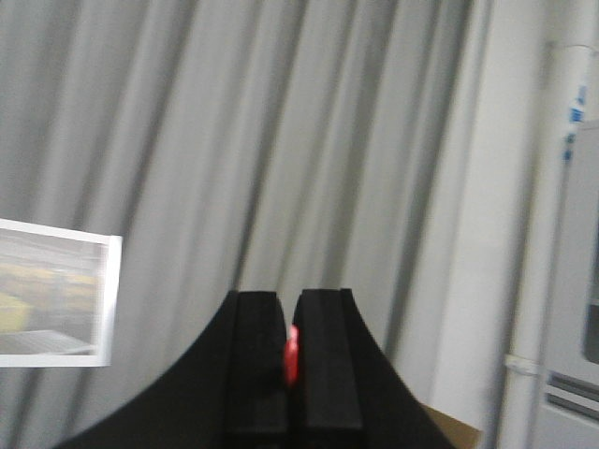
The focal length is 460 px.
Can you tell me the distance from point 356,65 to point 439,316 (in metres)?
0.86

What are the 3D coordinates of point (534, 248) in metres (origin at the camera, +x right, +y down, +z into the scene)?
(0.819, 0.149, 1.546)

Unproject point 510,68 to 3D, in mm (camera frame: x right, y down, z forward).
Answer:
(787, -479, 1650)

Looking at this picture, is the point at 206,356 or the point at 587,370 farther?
the point at 587,370

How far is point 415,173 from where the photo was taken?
4.970 feet

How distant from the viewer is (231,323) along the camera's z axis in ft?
0.30

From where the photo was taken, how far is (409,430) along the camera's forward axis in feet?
0.22

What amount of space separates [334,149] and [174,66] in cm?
52.2

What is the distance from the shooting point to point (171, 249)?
1.23 m

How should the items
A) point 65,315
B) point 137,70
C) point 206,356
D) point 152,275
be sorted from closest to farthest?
1. point 206,356
2. point 65,315
3. point 137,70
4. point 152,275

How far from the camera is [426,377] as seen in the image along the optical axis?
1511 millimetres

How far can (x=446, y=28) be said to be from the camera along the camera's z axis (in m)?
1.58

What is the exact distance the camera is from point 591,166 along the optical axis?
142.1cm

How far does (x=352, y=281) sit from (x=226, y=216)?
1.467 ft

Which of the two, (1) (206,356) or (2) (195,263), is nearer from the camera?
(1) (206,356)

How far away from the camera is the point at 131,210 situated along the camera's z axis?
1.18 m

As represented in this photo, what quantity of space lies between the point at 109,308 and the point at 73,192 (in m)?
0.50

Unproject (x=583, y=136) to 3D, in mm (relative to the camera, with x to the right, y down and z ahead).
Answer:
(933, -214, 1471)

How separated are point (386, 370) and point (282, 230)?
1.31m

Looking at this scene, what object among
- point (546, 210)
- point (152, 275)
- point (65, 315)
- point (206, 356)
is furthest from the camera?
point (546, 210)

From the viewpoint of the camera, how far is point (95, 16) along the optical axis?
3.549ft

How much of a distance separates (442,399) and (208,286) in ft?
2.81

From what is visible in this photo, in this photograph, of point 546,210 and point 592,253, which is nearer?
point 592,253
